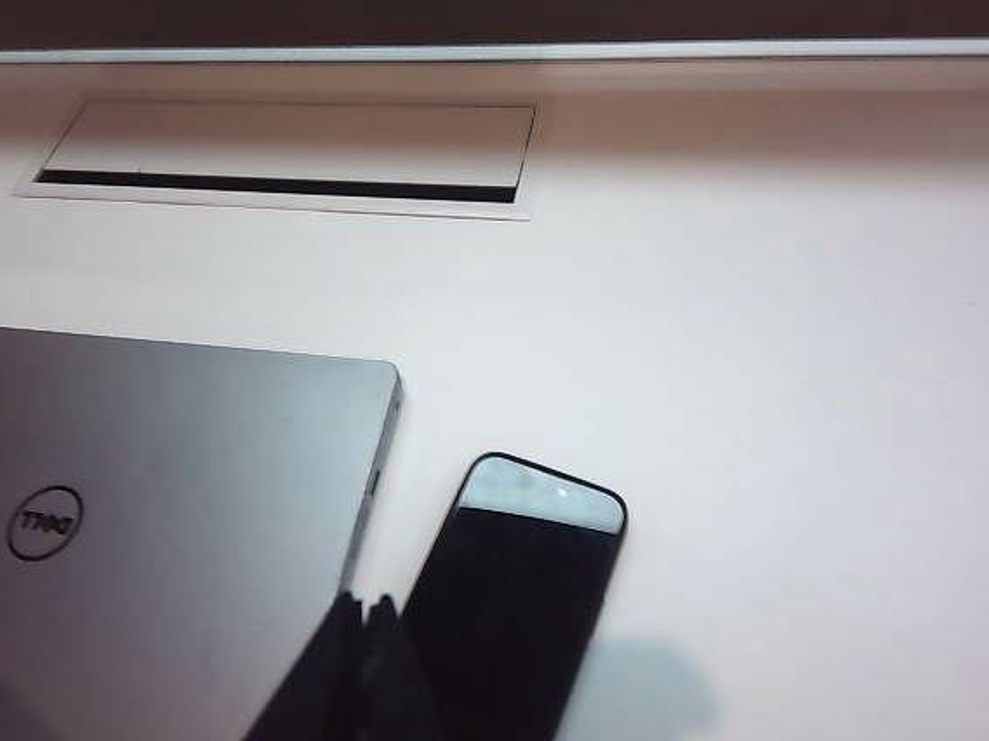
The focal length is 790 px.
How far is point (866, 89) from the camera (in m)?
0.512
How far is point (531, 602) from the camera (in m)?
0.350
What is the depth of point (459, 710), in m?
0.329
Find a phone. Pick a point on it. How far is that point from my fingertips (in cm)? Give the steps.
Where the fingertips would meet: pixel (368, 628), depth ≈ 9.6 cm
Phone: pixel (511, 602), depth ≈ 35.1 cm
Forward = object depth - fingertip depth = 35.1 - 9.6 = 25.5 cm
Right of the fingertips ≈ 4.0 cm
Down from the fingertips ≈ 8.8 cm
Straight-line distance = √(forward² + right² + down²) = √(25.5² + 4.0² + 8.8²) = 27.3 cm
